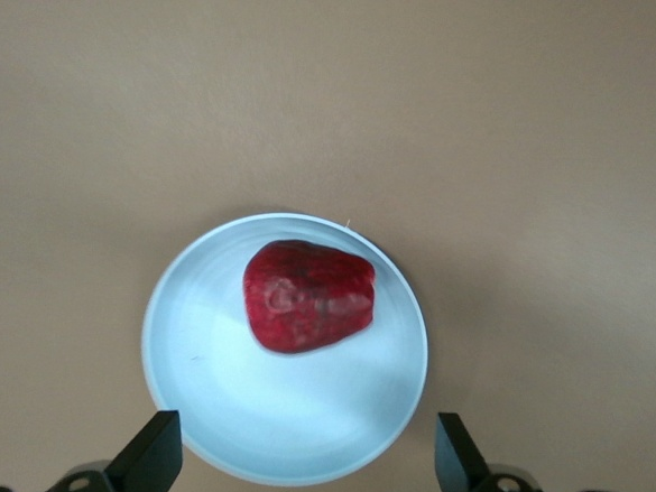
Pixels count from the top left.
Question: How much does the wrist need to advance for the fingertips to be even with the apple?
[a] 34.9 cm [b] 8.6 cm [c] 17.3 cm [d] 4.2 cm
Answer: b

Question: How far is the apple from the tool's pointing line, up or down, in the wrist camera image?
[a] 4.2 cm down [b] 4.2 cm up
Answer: b

